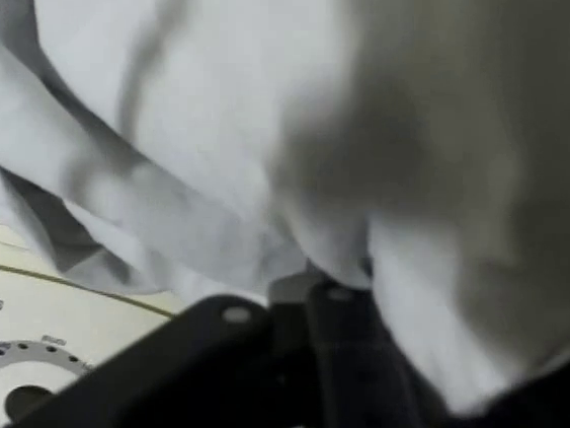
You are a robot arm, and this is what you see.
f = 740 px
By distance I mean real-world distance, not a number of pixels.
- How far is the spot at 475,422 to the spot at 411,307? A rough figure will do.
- Roughly 2 centimeters.
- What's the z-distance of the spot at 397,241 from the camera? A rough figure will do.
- Estimated at 12 centimeters.
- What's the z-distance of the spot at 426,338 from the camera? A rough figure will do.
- 12 centimeters.
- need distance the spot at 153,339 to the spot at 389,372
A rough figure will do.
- That's roughly 4 centimeters.
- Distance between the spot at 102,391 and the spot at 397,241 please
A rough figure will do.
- Around 5 centimeters, point to point.
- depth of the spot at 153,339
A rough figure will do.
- Roughly 11 centimeters from the viewpoint.
